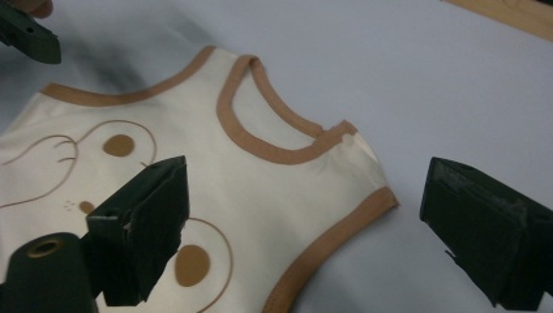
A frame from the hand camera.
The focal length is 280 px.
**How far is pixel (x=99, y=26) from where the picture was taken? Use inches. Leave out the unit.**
12.8

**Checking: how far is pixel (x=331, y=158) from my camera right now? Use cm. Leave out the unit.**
19.5

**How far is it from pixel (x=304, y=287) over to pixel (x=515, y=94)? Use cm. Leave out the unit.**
21.1

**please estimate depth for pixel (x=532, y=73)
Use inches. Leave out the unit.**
8.7

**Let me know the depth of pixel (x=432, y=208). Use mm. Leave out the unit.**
89

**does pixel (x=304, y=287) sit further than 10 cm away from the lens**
Yep

